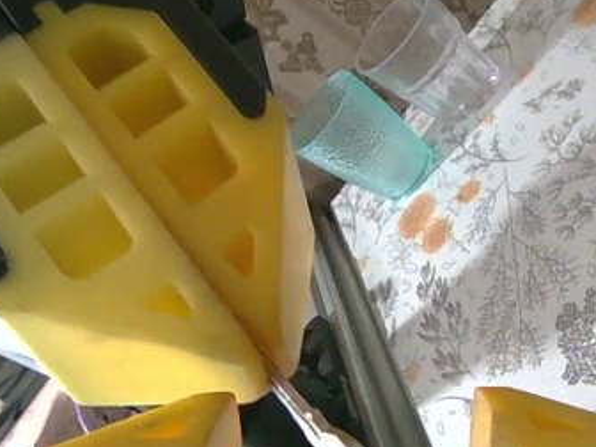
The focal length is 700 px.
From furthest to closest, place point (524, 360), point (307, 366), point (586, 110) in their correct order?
1. point (307, 366)
2. point (586, 110)
3. point (524, 360)

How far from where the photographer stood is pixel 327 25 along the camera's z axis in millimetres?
682

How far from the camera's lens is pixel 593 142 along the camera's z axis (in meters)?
0.405

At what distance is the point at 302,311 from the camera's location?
0.105 meters

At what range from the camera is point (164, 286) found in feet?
0.312

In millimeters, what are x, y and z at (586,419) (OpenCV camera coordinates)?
(33, 22, 79)

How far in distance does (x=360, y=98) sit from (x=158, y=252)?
44.8cm

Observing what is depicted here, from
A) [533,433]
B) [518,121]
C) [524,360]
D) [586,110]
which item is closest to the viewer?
[533,433]

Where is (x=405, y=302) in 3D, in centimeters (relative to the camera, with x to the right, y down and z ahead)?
(7.6, 5.5, 49.1)

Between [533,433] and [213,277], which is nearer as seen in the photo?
[533,433]

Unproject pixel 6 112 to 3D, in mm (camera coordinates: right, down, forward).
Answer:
(-44, -17, 105)

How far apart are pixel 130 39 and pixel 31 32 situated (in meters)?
0.015

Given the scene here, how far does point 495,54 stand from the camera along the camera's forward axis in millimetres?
559

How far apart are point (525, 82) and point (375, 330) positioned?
214mm

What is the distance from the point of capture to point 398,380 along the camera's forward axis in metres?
0.452

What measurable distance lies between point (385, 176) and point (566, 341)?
0.230 m

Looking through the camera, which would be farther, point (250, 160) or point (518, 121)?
point (518, 121)

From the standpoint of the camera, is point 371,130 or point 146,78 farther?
point 371,130

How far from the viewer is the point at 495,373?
0.384 meters

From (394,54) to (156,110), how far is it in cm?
41.8

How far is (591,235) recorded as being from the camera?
0.372 m

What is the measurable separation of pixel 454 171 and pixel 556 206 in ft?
0.406

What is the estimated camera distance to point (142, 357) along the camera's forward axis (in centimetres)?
9.6
